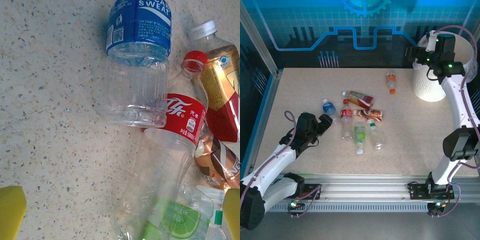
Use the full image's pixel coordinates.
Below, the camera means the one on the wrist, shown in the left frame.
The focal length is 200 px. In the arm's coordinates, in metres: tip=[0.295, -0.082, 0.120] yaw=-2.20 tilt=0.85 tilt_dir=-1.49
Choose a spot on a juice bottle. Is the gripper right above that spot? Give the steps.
Juice bottle: pixel (227, 88)
Where the gripper would land: (44, 166)
Gap right in the image ≈ 0.228 m
Gap up in the image ≈ 0.090 m
Image right, in the arm's axes = (cos(yaw), sin(yaw)) = (cos(-2.20), sin(-2.20)) = (-0.589, -0.808)
Image up, in the arm's axes = (-sin(yaw), cos(yaw)) = (0.808, -0.589)
Move = gap right × image right + gap up × image up = 0.228 × (-0.589, -0.808) + 0.090 × (0.808, -0.589) = (-0.062, -0.237) m
Target = tip + move = (0.295, -0.082) + (-0.062, -0.237) = (0.233, -0.319) m
Length of the move = √((-0.062)² + (-0.237)²) = 0.245 m
Lined up (within 0.02 m)? 0.245 ≥ 0.02, so no
